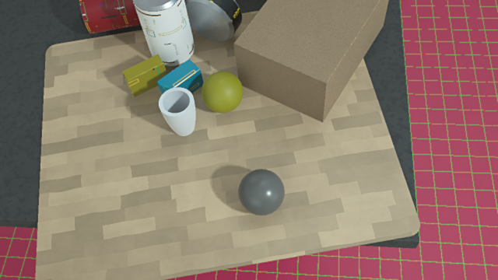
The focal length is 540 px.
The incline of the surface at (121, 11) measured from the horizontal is 61 degrees.
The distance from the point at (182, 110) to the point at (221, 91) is 65 millimetres.
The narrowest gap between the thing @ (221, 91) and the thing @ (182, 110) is 17 millimetres.
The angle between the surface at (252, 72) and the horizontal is 90 degrees.
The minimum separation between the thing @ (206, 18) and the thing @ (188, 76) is 65 millimetres.
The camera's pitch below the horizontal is 59 degrees.
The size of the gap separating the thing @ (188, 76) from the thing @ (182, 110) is 17 millimetres.
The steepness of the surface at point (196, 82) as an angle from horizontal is 90 degrees.
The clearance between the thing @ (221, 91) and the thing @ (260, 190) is 103 millimetres.
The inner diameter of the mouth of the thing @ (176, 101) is 35 millimetres.
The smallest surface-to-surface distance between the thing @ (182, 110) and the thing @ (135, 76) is 63 millimetres.
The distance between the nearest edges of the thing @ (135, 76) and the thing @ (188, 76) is 17 millimetres.
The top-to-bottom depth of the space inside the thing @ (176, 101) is 58 millimetres.
